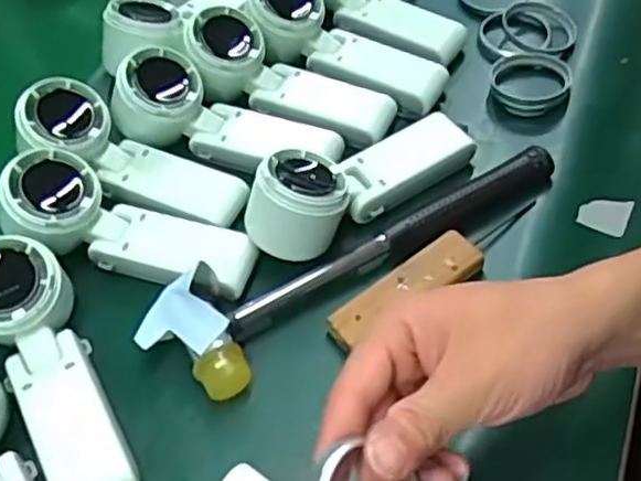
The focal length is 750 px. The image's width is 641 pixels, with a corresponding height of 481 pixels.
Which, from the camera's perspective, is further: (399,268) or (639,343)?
(399,268)

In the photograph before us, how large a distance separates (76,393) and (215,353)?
78mm

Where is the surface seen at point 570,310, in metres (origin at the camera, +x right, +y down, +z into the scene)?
(0.104, 0.029, 0.306)

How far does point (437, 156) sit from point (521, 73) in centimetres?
11.3

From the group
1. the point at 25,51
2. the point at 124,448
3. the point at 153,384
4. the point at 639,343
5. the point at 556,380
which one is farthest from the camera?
the point at 25,51

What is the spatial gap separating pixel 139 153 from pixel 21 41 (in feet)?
2.165

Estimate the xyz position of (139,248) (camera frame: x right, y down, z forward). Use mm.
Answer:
(-113, 5, 471)

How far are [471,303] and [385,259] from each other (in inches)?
6.23

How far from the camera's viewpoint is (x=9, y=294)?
0.423m

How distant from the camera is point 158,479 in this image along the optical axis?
1.341 feet

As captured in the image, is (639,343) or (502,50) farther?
(502,50)

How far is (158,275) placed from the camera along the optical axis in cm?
47.4

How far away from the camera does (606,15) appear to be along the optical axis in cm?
58.6

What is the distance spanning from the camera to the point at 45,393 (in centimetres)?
41.6

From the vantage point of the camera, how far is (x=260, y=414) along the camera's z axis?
0.431m

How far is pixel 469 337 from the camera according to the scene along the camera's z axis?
297mm

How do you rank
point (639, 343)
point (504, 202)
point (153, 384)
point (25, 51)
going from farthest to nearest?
point (25, 51) → point (504, 202) → point (153, 384) → point (639, 343)

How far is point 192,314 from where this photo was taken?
1.415 feet

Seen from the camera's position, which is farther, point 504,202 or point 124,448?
point 504,202

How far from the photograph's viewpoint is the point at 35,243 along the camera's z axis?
43.8 centimetres

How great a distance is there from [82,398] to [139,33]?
26.6 cm

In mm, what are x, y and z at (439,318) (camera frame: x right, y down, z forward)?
(49, 32, 308)

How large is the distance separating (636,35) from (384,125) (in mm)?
221
